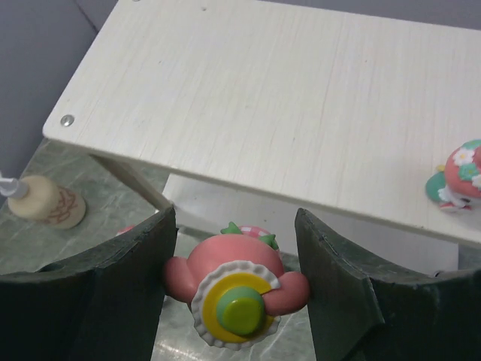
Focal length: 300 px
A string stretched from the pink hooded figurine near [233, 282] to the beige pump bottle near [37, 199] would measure 524 millimetres.
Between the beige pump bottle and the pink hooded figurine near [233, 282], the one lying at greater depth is the beige pump bottle.
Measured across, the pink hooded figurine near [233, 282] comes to 39 millimetres.
